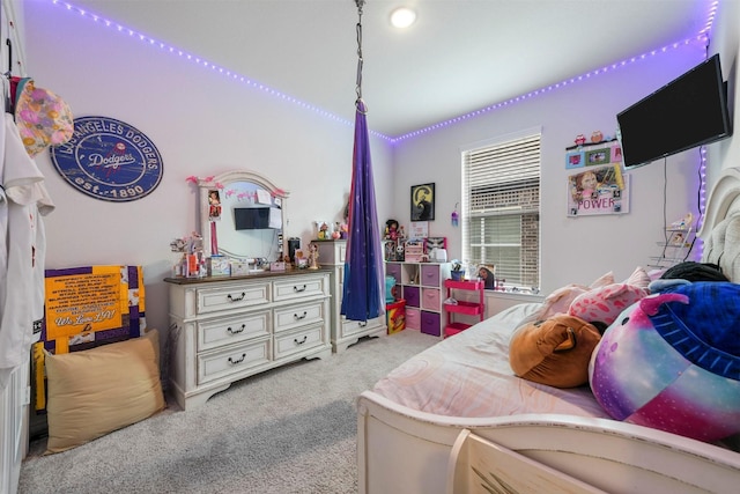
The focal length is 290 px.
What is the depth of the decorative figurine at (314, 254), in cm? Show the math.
Opposite edges: (313, 242), (314, 269)
Physical size ≈ 28.5 cm
Size in pixels = √((314 − 313)² + (269 − 242)²) = 27 px
Distance from the camera = focal length × physical size ÷ size in pixels = 290 × 28.5 ÷ 27 = 306.1 cm
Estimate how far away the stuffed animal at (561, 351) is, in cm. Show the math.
Opposite edges: (509, 341), (599, 341)
Physical size ≈ 29.3 cm
Size in pixels = 599 − 509 = 90 px
Distance from the camera = focal length × physical size ÷ size in pixels = 290 × 29.3 ÷ 90 = 94.4 cm
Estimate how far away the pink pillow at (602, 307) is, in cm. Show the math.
Opposite edges: (567, 313), (646, 291)
Physical size ≈ 28.6 cm
Size in pixels = √((646 − 567)² + (313 − 291)²) = 82 px
Distance from the camera = focal length × physical size ÷ size in pixels = 290 × 28.6 ÷ 82 = 101.1 cm
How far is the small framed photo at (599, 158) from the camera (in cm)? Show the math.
Opposite edges: (585, 158), (610, 154)
Physical size ≈ 22.9 cm
Size in pixels = √((610 − 585)² + (158 − 154)²) = 25 px
Distance from the camera = focal length × physical size ÷ size in pixels = 290 × 22.9 ÷ 25 = 265.6 cm
